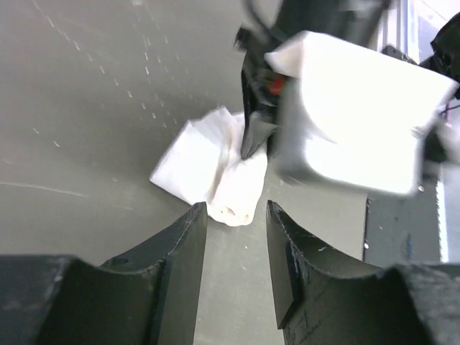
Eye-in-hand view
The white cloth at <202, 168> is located 0.088 m from the end effector's fingertips.
